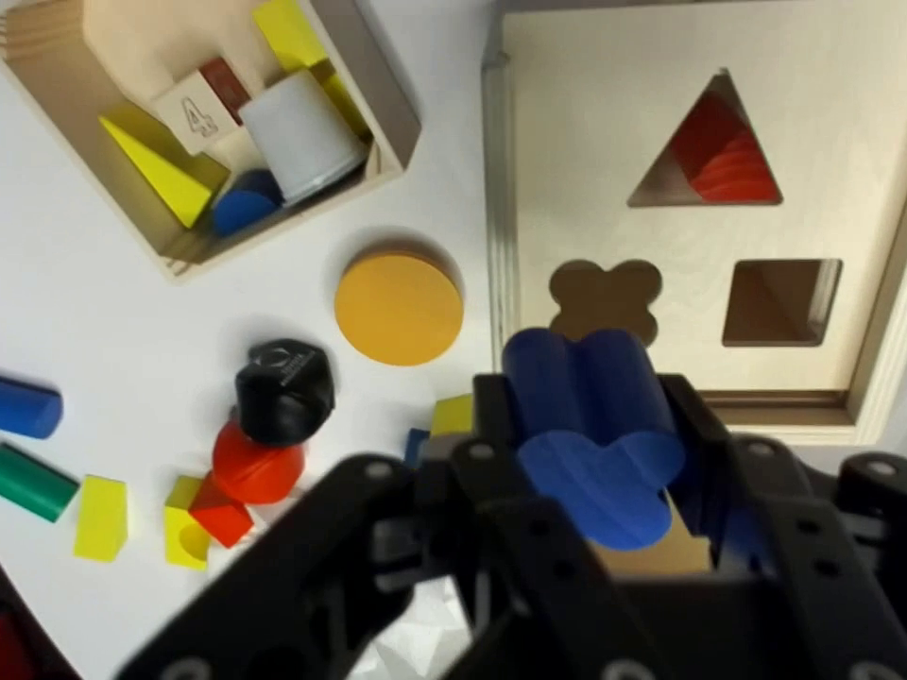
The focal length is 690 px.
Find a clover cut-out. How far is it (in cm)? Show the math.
Pixel: (606, 297)
Endpoints: (551, 297), (650, 304)
Size in pixels = sqrt((650 - 551)^2 + (304 - 297)^2) = 99 px
True size ≈ 3.5 cm
Depth = focal length * true size / size in pixels = 690 * 3.5 / 99 = 24.4 cm
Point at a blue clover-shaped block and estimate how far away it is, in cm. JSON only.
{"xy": [595, 473], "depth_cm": 14.0}
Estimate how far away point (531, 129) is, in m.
0.209
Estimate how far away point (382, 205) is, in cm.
36.5
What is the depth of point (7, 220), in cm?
38.7
